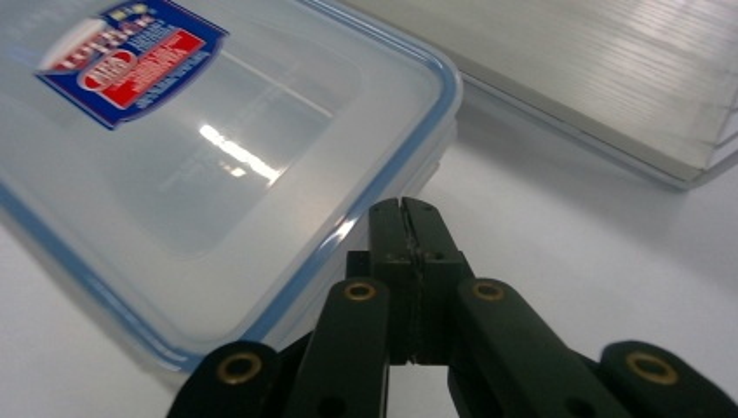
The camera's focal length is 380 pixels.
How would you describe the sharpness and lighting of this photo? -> The photo is slightly soft and grainy, with bright light reflecting off the shiny plastic.
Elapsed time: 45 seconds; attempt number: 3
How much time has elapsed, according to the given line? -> The elapsed time is 45 seconds.
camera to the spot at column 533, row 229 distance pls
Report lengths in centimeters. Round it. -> 17
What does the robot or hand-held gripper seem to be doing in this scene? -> Approaching items on a white surface
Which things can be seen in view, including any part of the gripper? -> Clear plastic container with blue edging, another clear ridged item, black gripper, white surface
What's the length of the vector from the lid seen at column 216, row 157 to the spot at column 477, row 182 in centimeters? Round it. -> 12
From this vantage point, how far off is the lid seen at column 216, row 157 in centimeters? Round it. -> 11
